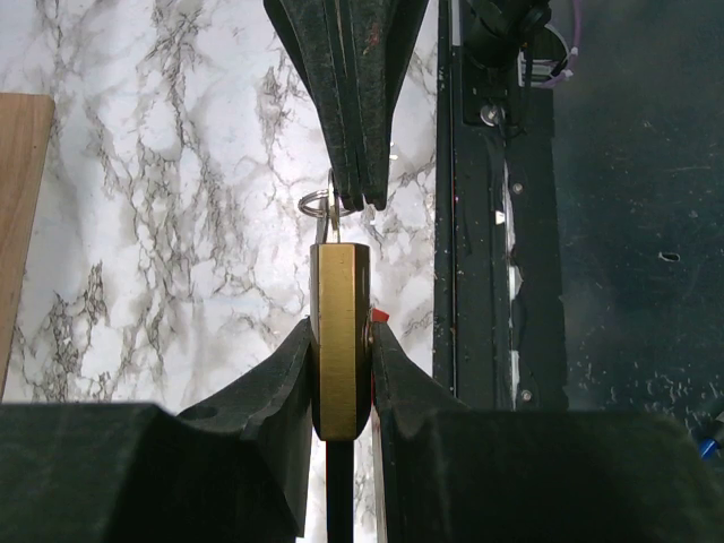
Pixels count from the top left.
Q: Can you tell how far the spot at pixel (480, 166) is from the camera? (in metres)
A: ~0.536 m
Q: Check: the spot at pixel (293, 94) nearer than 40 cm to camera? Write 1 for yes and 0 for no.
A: 0
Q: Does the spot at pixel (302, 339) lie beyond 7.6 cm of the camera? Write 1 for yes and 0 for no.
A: 1
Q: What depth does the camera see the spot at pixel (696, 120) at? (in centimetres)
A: ~56.0 cm
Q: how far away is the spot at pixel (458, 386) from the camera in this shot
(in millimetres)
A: ~489 mm
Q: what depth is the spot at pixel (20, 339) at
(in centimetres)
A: ~47.4 cm
